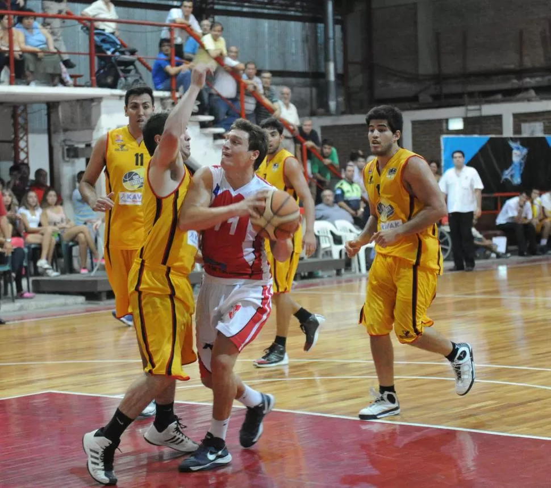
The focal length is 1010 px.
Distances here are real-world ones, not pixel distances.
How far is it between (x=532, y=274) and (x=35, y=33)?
866cm

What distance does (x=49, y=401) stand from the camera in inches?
274

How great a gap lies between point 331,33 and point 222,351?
21301 mm

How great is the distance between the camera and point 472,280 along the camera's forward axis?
50.0ft

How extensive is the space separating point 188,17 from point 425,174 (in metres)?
11.4

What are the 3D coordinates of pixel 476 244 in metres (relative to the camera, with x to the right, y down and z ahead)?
(3.83, 0.00, 19.14)

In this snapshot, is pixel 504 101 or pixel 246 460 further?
pixel 504 101

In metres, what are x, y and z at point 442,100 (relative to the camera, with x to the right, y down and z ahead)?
(4.13, -3.54, 24.89)

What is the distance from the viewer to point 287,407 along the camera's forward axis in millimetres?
6457

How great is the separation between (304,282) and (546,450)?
1082 cm

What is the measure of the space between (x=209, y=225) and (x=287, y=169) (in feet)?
11.1

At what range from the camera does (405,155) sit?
20.3 feet

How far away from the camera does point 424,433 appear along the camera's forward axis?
5543mm

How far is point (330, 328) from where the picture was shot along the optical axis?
10.5 m

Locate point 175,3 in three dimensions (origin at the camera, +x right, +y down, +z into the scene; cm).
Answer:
(-222, -535, 2241)

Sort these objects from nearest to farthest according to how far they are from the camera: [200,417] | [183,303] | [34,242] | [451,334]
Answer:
1. [183,303]
2. [200,417]
3. [451,334]
4. [34,242]

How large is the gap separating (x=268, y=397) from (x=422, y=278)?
4.26 ft

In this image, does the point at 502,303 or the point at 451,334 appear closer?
the point at 451,334

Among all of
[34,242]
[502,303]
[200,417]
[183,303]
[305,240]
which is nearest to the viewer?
[183,303]

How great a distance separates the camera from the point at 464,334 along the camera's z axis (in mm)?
9633

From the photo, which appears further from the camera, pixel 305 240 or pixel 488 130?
pixel 488 130

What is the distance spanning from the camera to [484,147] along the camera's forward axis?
20000 mm

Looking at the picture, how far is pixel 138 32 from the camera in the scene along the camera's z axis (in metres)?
19.2
